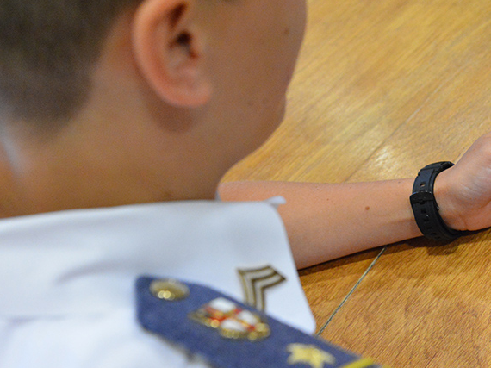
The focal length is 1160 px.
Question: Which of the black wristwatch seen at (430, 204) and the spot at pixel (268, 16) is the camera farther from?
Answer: black wristwatch seen at (430, 204)

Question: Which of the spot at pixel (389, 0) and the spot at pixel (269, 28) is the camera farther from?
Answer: spot at pixel (389, 0)

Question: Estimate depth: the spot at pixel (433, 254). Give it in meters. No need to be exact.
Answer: 0.83

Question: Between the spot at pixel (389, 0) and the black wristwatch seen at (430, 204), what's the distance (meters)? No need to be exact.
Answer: 0.27

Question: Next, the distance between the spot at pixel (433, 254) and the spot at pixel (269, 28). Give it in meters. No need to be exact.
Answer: 0.25

